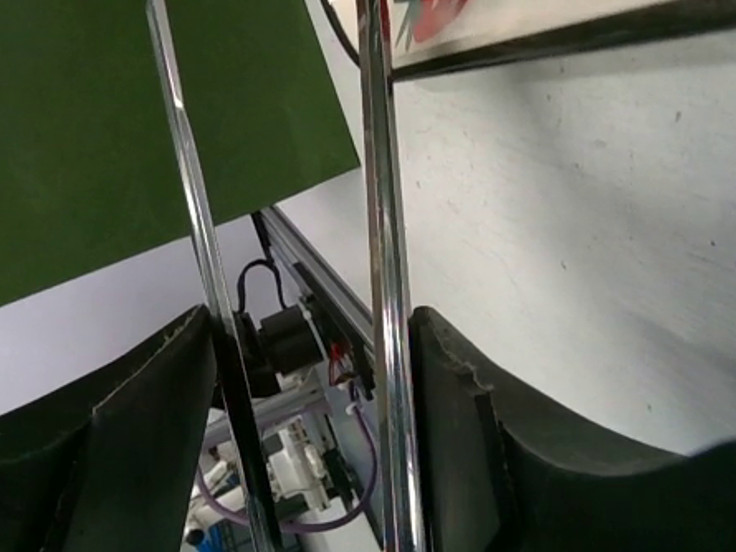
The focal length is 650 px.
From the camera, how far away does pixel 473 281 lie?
0.25 m

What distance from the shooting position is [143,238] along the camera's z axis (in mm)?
306

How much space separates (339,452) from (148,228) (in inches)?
36.12

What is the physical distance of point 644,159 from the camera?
13.6 centimetres

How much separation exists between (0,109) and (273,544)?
0.24 m

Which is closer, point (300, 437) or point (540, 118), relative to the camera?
point (540, 118)

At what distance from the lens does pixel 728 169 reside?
117 millimetres

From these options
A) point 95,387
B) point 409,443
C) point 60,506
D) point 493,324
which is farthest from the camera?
point 493,324

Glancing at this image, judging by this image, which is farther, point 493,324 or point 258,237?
point 258,237

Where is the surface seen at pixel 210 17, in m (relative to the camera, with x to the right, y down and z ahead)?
(-0.074, -0.121, 0.294)

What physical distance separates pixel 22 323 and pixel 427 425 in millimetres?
853

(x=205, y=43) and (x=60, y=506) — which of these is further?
(x=205, y=43)

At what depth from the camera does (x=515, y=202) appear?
19.6 centimetres

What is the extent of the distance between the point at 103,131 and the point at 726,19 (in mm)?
266

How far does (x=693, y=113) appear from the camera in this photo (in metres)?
0.12

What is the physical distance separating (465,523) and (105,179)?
0.26 meters

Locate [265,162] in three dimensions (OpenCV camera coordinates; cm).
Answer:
(-5.1, -5.6, 31.8)

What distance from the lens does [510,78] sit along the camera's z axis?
0.562 ft

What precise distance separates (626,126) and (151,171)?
22.6 centimetres

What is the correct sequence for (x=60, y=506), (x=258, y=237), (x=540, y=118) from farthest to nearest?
(x=258, y=237) > (x=540, y=118) > (x=60, y=506)

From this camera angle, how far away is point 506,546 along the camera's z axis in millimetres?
67

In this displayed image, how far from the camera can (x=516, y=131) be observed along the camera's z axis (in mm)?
179

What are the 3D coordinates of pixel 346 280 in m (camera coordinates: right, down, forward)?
(-0.017, 0.003, 0.495)
